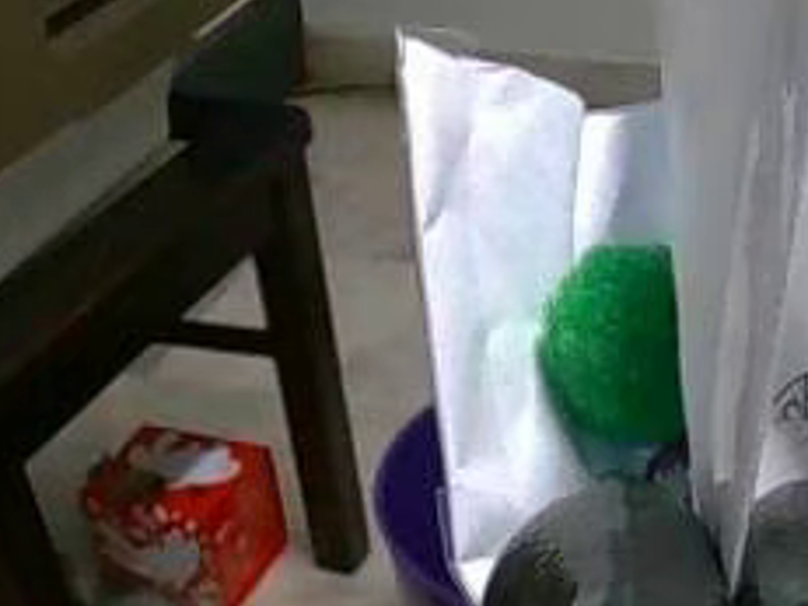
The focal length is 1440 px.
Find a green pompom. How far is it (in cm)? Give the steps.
Position in the image: (610, 320)
Edges: (602, 246), (615, 438)
Apparent size = √((615 - 602)² + (438 - 246)²) = 192 px
Physical size ≈ 1.7 cm
Distance from the camera = focal length · physical size / apparent size = 1440 · 1.7 / 192 = 12.8 cm
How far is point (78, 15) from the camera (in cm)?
80.9
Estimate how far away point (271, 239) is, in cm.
110.3
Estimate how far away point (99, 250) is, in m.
0.93
